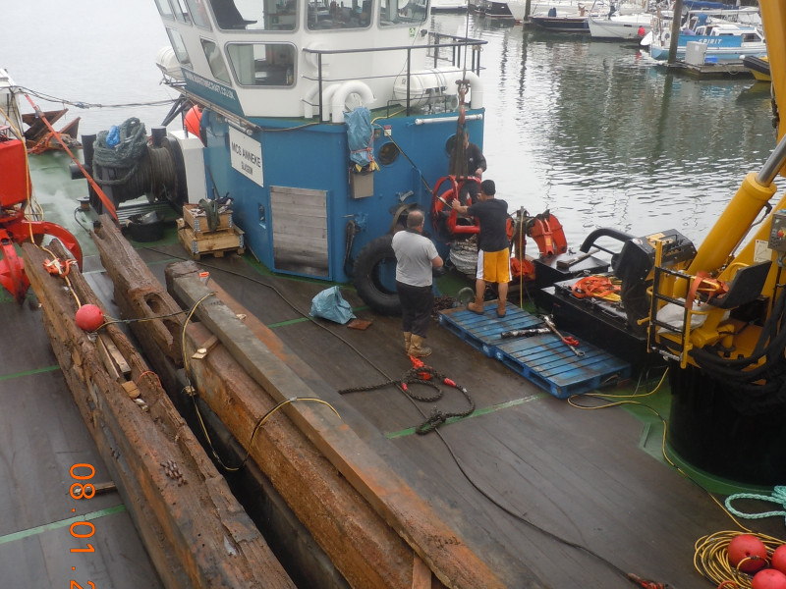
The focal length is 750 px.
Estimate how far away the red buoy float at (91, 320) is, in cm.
661.3
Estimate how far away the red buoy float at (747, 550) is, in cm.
495.3
